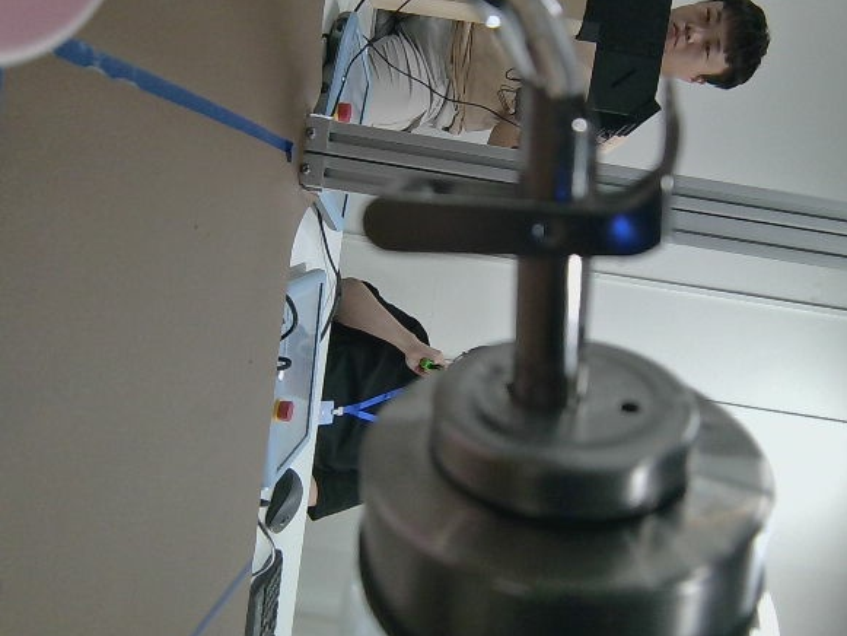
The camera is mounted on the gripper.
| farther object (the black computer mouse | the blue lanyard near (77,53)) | The black computer mouse |
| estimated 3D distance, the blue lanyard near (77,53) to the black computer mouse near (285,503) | 93.8 cm |
